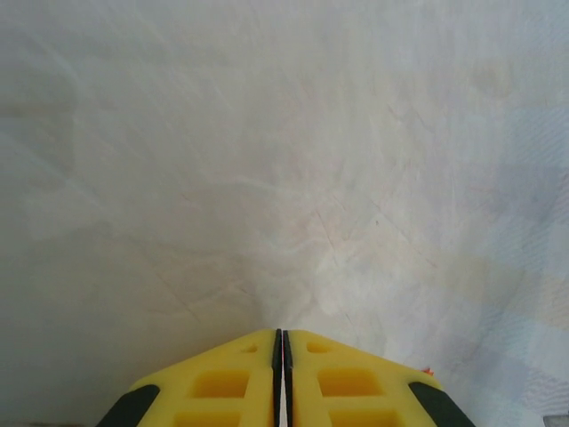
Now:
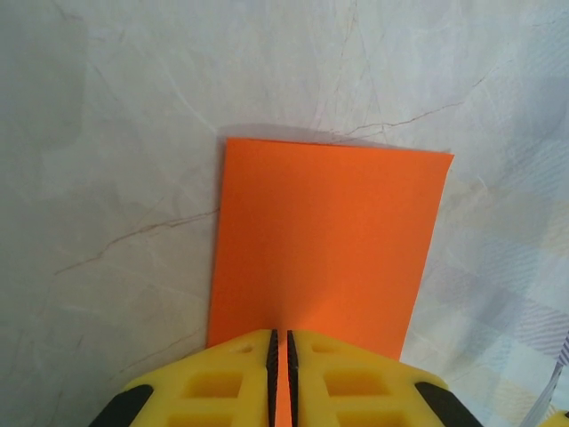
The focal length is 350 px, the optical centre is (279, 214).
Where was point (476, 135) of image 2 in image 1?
[450, 339]
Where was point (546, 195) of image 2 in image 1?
[520, 328]
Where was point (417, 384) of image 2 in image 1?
on the gripper
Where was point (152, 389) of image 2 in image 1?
on the gripper
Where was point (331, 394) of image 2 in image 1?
on the gripper
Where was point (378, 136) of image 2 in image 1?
hidden
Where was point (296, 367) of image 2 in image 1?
on the gripper
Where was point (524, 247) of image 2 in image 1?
[507, 373]
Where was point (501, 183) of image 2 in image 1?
[477, 349]
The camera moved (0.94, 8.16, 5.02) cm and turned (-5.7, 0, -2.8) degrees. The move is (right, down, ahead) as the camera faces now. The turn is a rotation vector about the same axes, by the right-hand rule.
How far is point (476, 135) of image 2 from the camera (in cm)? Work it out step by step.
Match in image 1: (450, 339)
Lens distortion: small
Corrected for the turn = (450, 339) rotated by (5.7, 0, 2.8) degrees = (439, 309)
Disparity in y = 309 - 135 = 174 px
Pixels from centre = 309 - 214 = 95 px
Depth = (focal length * move down - pixels from centre * move ahead) / disparity = (350 * 8.16 - 95 * 5.02) / 174 = (2856 - 476.9) / 174 = 2379.1 / 174 = 13.7 cm
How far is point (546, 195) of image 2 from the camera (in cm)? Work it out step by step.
Match in image 1: (520, 328)
Lens distortion: small
Corrected for the turn = (520, 328) rotated by (5.7, 0, 2.8) degrees = (508, 302)
Disparity in y = 302 - 195 = 107 px
Pixels from centre = 302 - 214 = 88 px
Depth = (focal length * move down - pixels from centre * move ahead) / disparity = (350 * 8.16 - 88 * 5.02) / 107 = (2856 - 441.76) / 107 = 2414.24 / 107 = 22.6 cm
